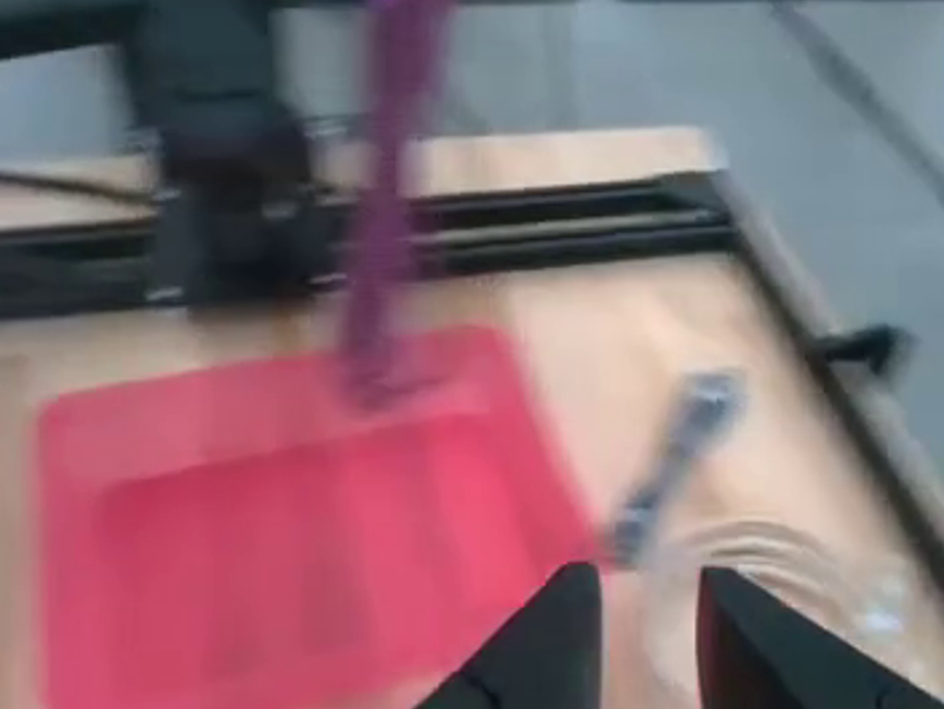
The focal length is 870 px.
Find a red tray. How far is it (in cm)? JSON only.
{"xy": [295, 541], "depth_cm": 48.8}
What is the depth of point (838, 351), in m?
0.61
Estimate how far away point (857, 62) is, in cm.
301.0
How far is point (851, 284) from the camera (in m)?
2.20
